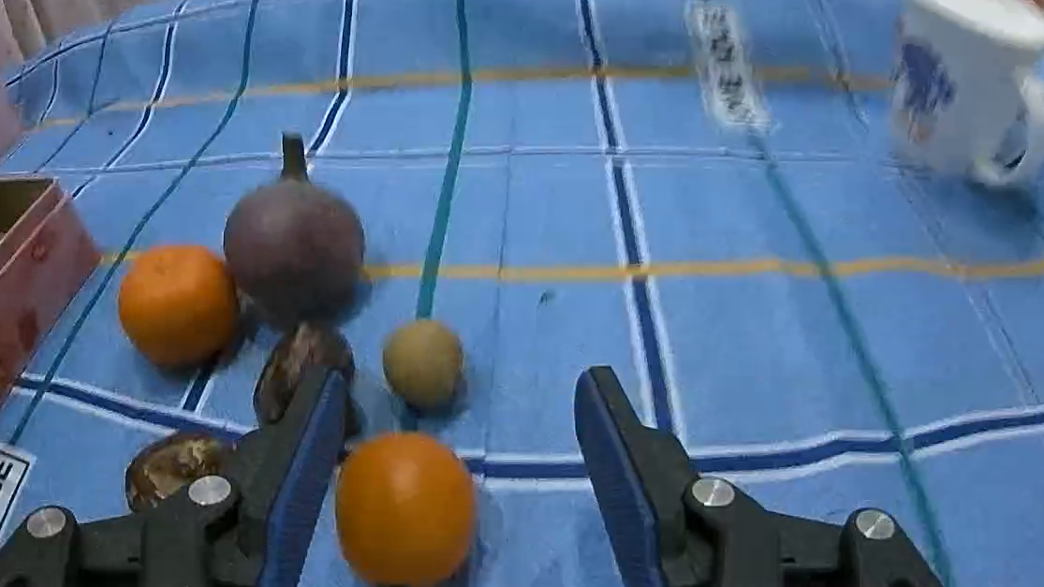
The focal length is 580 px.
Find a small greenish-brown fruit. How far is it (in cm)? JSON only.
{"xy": [422, 361], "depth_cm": 16.3}
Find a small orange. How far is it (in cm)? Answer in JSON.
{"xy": [405, 509], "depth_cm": 11.6}
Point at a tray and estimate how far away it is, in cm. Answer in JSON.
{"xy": [10, 280], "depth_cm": 19.2}
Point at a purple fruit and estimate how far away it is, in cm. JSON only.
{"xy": [293, 247], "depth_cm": 18.4}
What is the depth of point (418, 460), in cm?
12.4
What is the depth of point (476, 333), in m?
0.190
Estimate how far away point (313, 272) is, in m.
0.189
